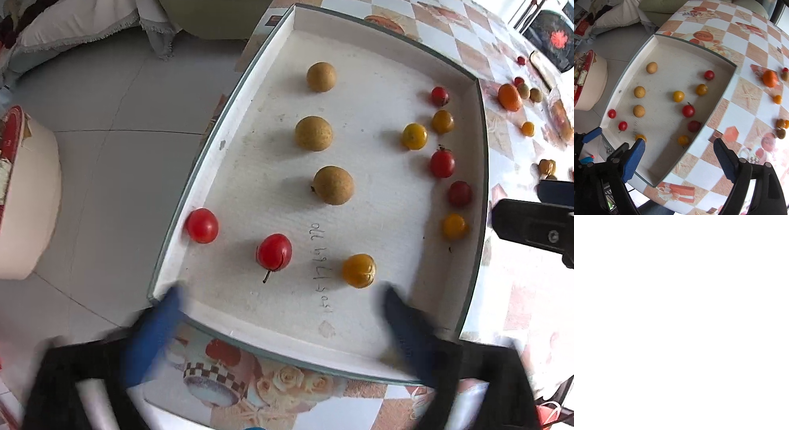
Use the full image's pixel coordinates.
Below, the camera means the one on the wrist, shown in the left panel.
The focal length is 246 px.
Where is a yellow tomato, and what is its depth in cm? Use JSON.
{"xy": [358, 270], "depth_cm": 14.5}
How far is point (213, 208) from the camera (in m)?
0.174
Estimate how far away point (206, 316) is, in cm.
14.7
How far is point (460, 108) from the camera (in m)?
0.192
